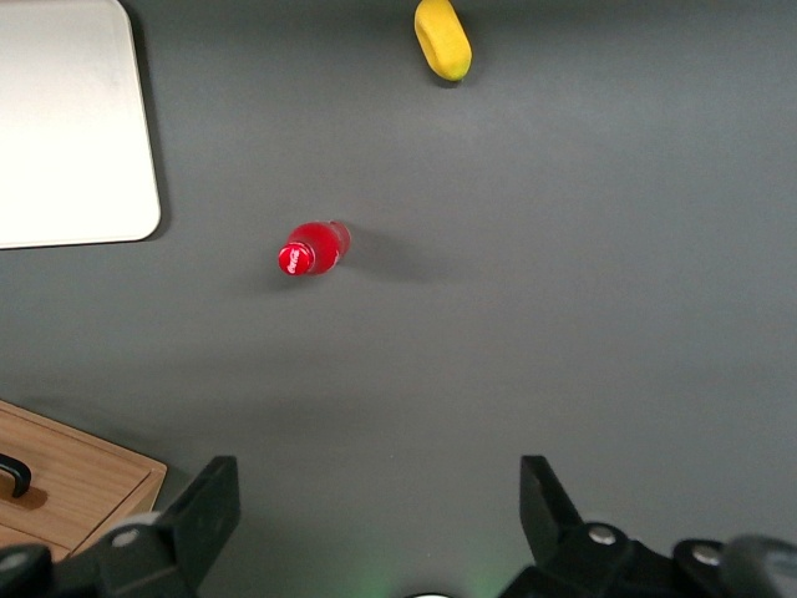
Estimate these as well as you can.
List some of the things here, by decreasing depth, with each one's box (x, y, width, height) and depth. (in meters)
1. white rectangular board: [0, 0, 161, 248], 0.575 m
2. wooden drawer cabinet: [0, 401, 166, 158], 0.555 m
3. yellow mango: [415, 0, 57, 81], 0.489 m
4. red bottle: [278, 222, 72, 53], 0.436 m

